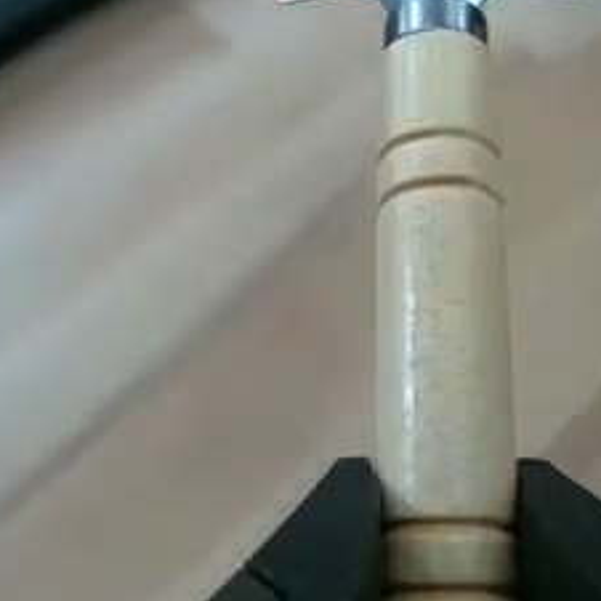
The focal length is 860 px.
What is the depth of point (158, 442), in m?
0.234
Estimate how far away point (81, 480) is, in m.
0.228
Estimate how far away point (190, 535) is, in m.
0.220
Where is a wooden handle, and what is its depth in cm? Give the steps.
Pixel: (445, 349)
Edge pixels: (377, 412), (510, 409)
Span in the image = √((510 - 377)² + (412 - 409)²) = 133 px
Real span ≈ 1.6 cm
Depth = focal length × real span / span in the image = 860 × 1.6 / 133 = 10.3 cm
